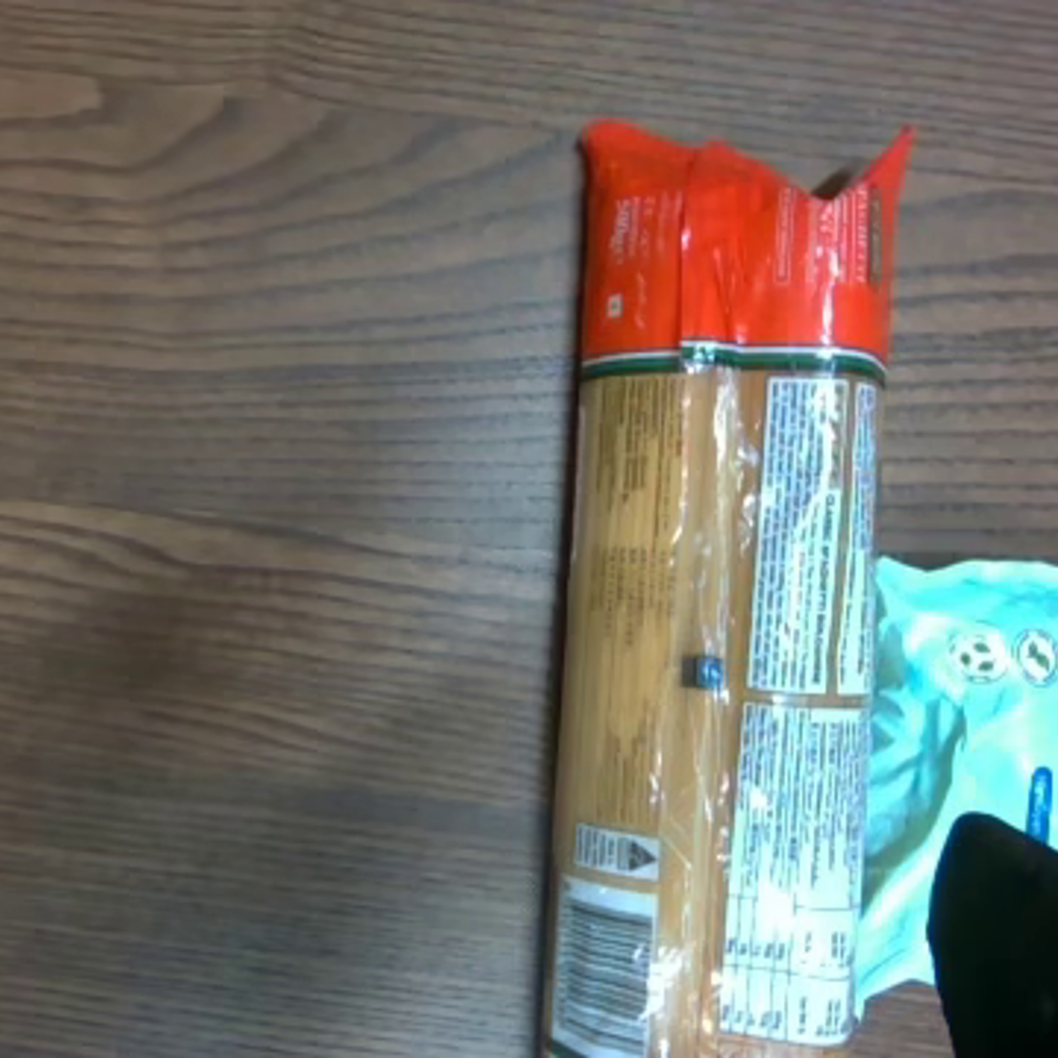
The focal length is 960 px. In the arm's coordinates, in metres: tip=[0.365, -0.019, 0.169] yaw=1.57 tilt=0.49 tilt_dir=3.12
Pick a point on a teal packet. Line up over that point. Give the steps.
Teal packet: pixel (1003, 730)
Where the gripper would land: (407, 668)
Error right in the image ≈ 0.152 m
Error up in the image ≈ -0.011 m
Image right, in the arm's axes = (cos(yaw), sin(yaw)) = (cos(1.57), sin(1.57)) = (0.001, 1.000)
Image up, in the arm's axes = (-sin(yaw), cos(yaw)) = (-1.000, 0.001)
Move = error right · image right + error up · image up = 0.152 · (0.001, 1.000) + (-0.011) · (-1.000, 0.001) = (0.011, 0.152) m
New position = tip + move = (0.365, -0.019) + (0.011, 0.152) = (0.376, 0.133) m
Distance to move = √(0.011² + 0.152²) = 0.152 m
Lined up to begin with (within 0.02 m)? 0.152 ≥ 0.02, so no
